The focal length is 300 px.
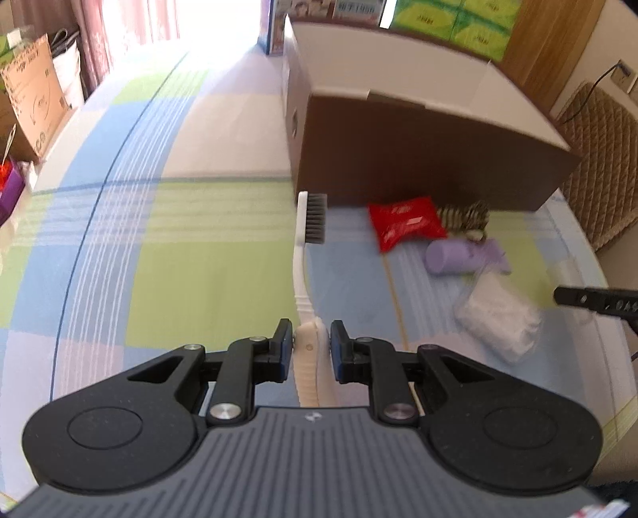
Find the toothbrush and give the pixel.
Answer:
(298, 260)

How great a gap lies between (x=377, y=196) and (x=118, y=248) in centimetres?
24.4

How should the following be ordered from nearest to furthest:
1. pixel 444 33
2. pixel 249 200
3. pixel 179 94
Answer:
pixel 249 200 → pixel 179 94 → pixel 444 33

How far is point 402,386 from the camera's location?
69 millimetres

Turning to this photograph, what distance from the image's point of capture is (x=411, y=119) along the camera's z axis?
194 mm

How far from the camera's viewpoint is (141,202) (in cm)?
25.5

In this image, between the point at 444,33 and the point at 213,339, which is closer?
the point at 213,339

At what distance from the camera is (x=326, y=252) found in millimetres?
252

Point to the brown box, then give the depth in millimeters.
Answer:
(419, 159), 230 millimeters

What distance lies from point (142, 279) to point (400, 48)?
0.434m

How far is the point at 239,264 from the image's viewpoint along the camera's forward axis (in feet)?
0.773

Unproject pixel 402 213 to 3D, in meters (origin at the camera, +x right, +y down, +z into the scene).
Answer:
(0.080, -0.036, 0.259)

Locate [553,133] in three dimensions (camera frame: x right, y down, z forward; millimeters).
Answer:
(319, -160, 275)

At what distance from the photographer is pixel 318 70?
0.366m

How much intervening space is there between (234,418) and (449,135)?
23.7 centimetres

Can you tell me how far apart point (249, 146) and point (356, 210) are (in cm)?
14.0

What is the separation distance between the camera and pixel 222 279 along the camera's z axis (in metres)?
0.227

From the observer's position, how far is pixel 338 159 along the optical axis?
0.224 meters

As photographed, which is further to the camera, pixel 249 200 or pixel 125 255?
pixel 249 200
